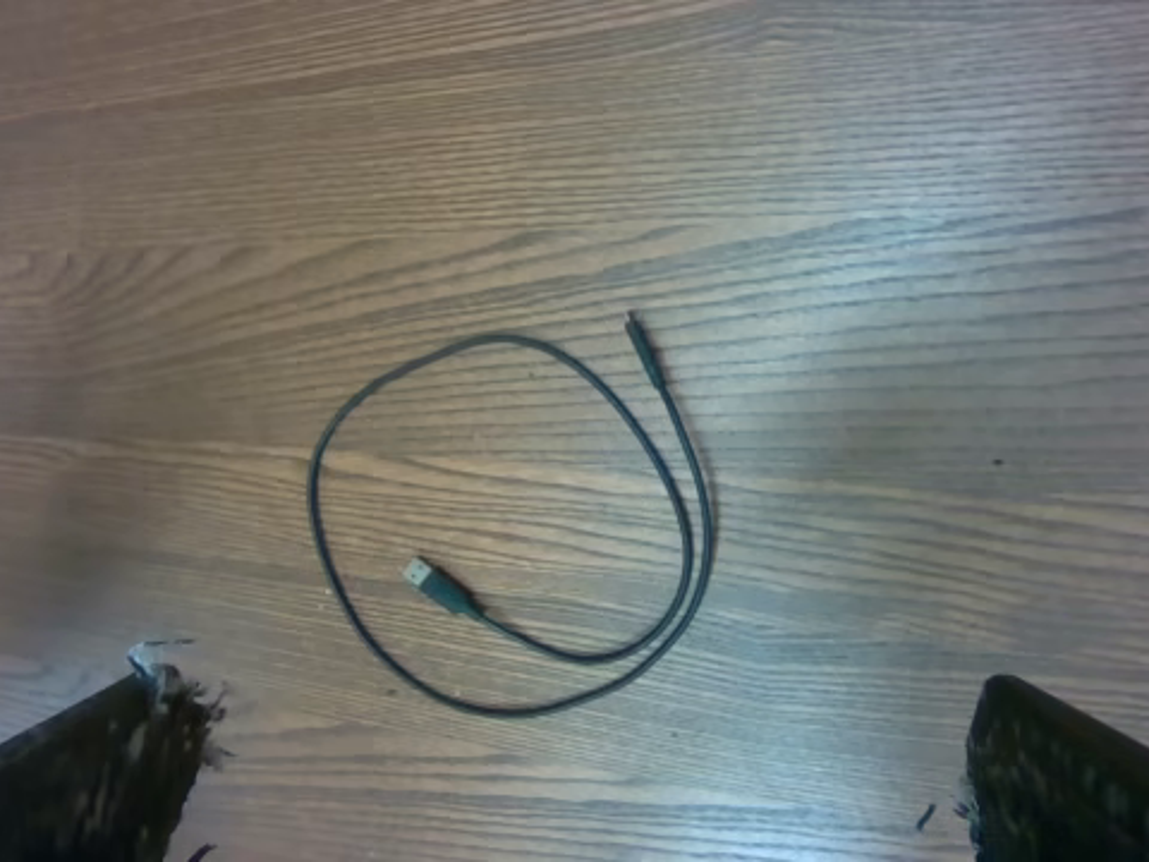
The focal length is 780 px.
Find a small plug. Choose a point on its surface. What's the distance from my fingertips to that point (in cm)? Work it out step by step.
Where the fingertips would meet: pixel (594, 712), depth ≈ 9.5 cm
Small plug: pixel (424, 575), depth ≈ 42.8 cm
Ahead = object depth − fingertip depth = 42.8 − 9.5 = 33.3 cm
Right of the fingertips ≈ -9.4 cm
Down from the fingertips ≈ 4.7 cm
Straight-line distance = √(ahead² + right² + down²) = √(33.3² + (-9.4)² + 4.7²) = 34.9 cm
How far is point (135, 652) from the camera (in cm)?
51.4
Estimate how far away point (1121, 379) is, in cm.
31.9
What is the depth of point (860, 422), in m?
0.354
